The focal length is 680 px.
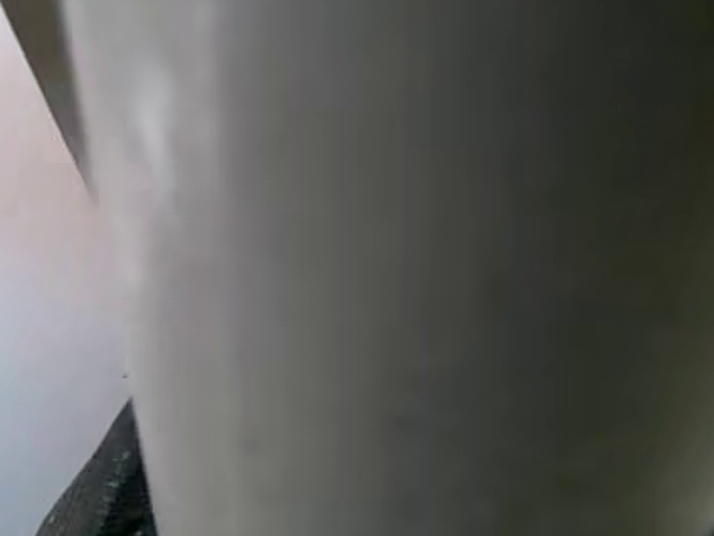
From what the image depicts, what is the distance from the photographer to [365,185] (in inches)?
1.75

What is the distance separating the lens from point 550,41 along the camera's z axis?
4.2 cm

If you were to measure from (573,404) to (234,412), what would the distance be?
2.6 cm

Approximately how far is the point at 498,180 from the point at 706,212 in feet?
0.047

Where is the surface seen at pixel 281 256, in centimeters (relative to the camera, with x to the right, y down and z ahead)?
(-0.5, -0.1, 4.7)

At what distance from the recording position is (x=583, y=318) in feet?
0.159

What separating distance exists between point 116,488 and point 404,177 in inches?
1.67

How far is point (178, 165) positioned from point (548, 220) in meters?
0.026

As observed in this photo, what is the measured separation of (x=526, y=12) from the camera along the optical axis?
4.1 cm

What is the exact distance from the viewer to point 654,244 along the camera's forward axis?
47 millimetres

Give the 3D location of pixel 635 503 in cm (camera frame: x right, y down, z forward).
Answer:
(2.3, 2.0, 5.9)

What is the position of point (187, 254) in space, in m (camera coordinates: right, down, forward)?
(-0.013, -0.001, 0.052)

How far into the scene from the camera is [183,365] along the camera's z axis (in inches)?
2.19

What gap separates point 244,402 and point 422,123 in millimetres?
26

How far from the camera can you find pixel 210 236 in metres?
0.050

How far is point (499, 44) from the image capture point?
0.041 metres

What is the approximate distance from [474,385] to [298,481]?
0.016 m

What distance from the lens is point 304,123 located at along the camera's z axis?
0.044 metres
